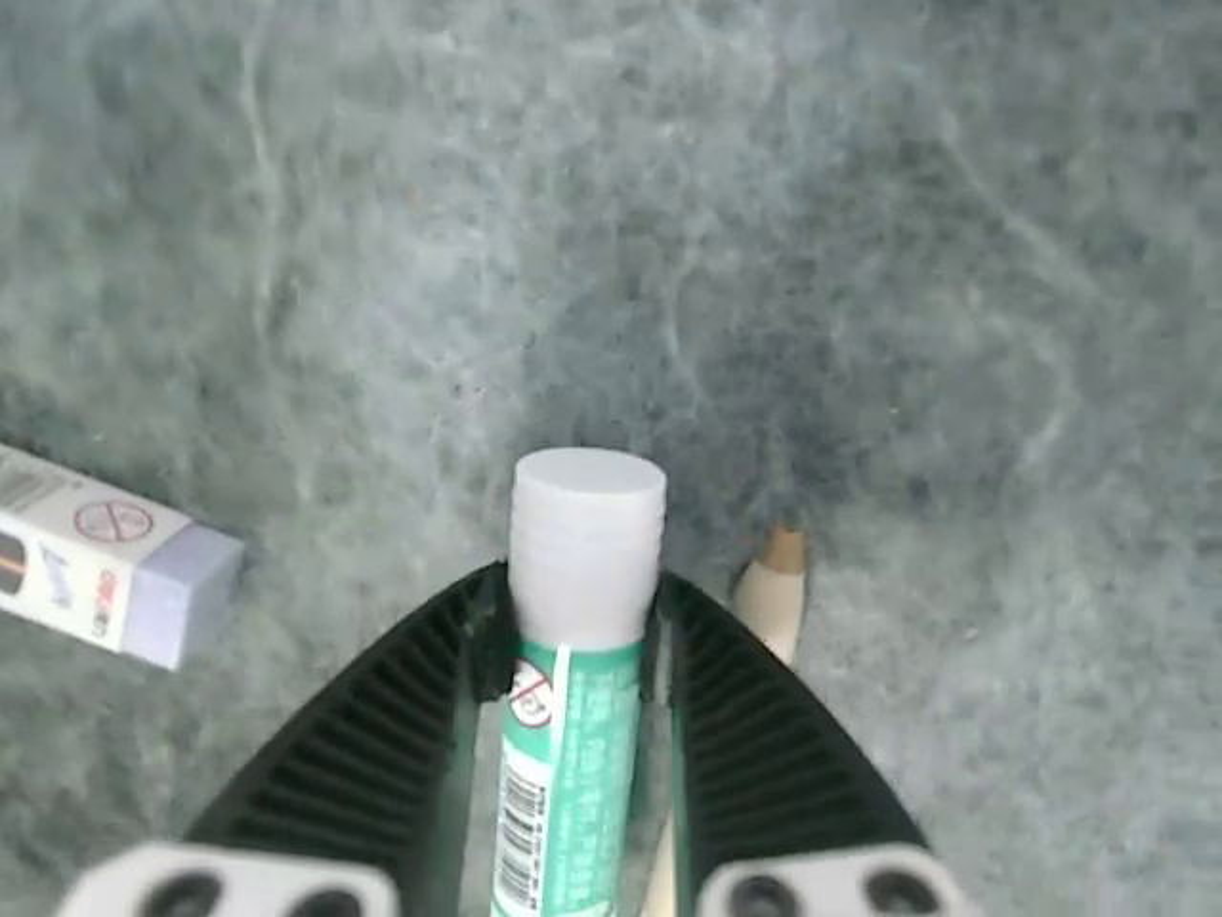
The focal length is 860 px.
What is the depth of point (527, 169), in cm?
11.4
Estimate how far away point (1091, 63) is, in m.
0.10
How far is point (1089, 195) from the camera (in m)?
0.11
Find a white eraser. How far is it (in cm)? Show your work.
Position in the image: (105, 570)
Endpoints: (70, 634), (125, 492)
Size in the image = sqrt((125 - 70)^2 + (634 - 492)^2) = 152 px
Physical size ≈ 2.2 cm
Distance from the camera = focal length * physical size / size in the image = 860 * 2.2 / 152 = 12.4 cm
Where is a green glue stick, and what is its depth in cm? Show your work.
Position in the image: (589, 516)
Endpoints: (514, 680), (638, 689)
Size in the image = sqrt((638 - 514)^2 + (689 - 680)^2) = 124 px
Physical size ≈ 1.7 cm
Distance from the camera = focal length * physical size / size in the image = 860 * 1.7 / 124 = 11.8 cm
